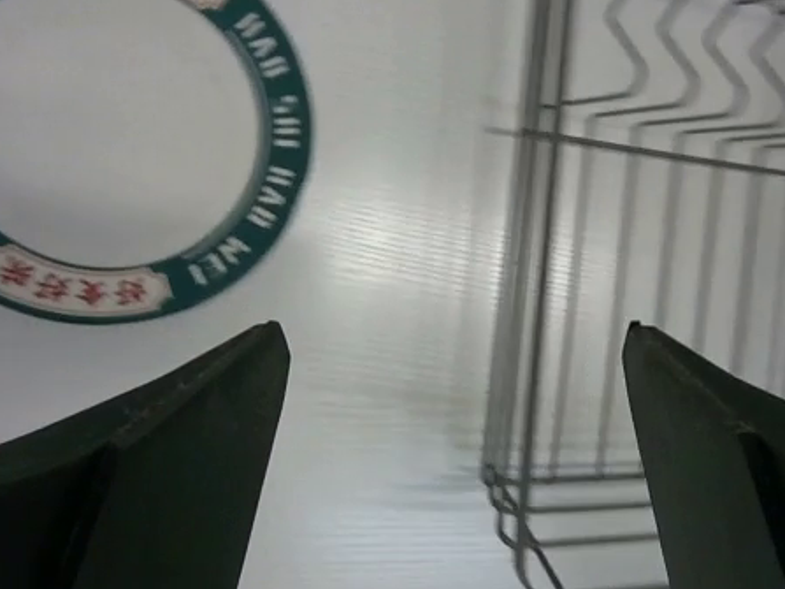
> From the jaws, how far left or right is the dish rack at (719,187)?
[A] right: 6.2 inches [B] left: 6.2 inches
A
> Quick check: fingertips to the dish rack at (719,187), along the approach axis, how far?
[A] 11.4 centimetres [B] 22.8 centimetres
B
